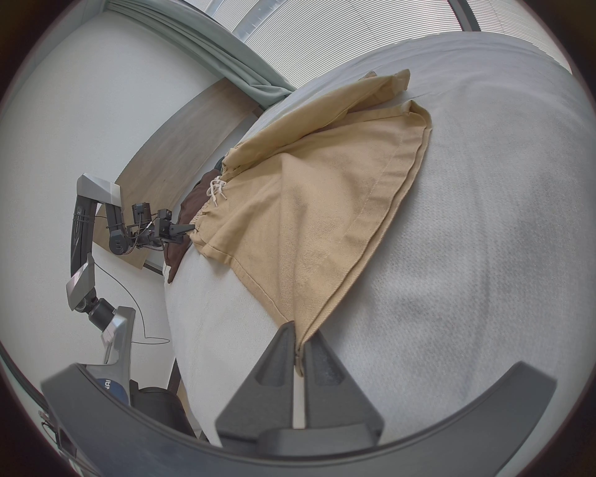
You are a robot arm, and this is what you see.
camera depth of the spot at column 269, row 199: 18.4 cm
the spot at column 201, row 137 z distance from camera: 85.8 cm
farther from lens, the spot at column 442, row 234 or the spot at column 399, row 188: The spot at column 399, row 188
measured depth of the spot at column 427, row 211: 7.7 cm
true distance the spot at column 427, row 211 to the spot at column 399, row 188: 2.3 cm
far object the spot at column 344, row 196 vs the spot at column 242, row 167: The spot at column 242, row 167
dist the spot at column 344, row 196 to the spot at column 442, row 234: 7.1 cm
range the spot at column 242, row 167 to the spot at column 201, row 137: 91.3 cm
